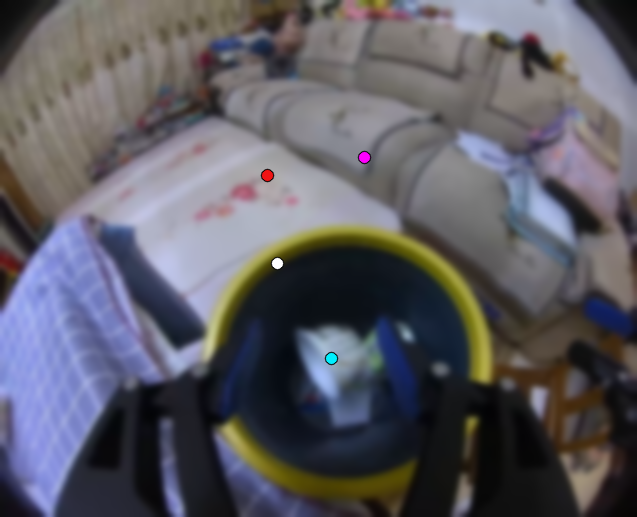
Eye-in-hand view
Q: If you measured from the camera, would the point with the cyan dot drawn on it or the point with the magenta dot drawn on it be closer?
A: point with the cyan dot drawn on it
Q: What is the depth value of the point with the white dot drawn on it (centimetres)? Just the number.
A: 22.1
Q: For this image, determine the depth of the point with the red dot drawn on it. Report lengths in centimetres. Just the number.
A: 109.8
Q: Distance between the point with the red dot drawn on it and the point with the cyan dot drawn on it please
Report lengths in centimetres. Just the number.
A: 103.2
